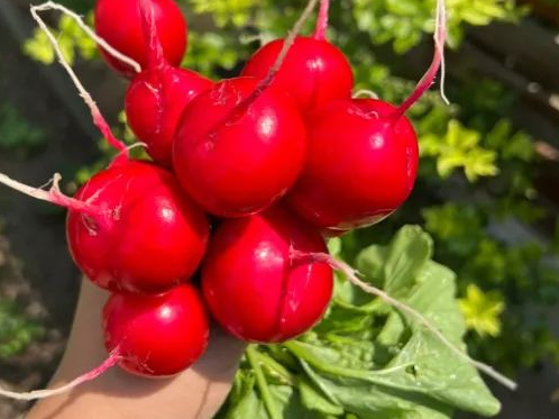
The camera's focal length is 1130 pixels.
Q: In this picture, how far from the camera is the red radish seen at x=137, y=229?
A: 29.0 cm.
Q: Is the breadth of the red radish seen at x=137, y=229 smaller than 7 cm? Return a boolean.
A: True
